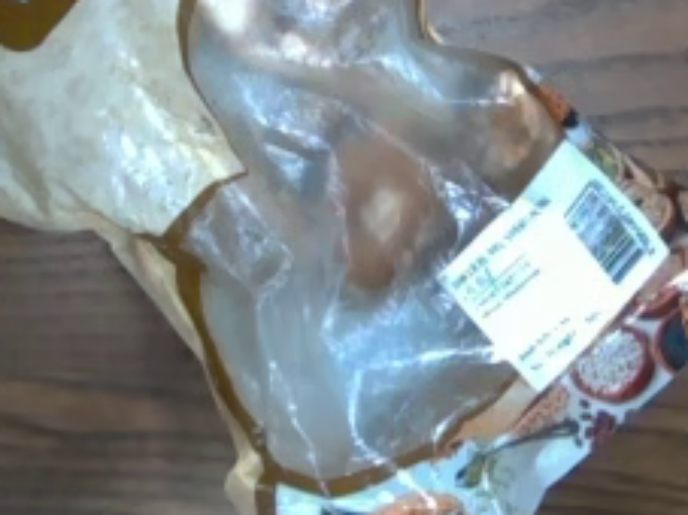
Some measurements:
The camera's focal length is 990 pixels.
Q: If the camera were level and pointing due north, would the white barcode label seen at x=571, y=252 be toward the west or east?
A: east
Q: Suppose two grippers wait at opposite side edges of the image. Which one, right or left, has the longer reach to the brown snack bag seen at x=92, y=28?
A: right
Q: Which side of the brown snack bag seen at x=92, y=28 would you tap to send it toward the middle of the picture, left or right?
A: left
Q: Should the camera swing right or left to carry the white barcode label seen at x=571, y=252 away from the centre of the view?
A: left
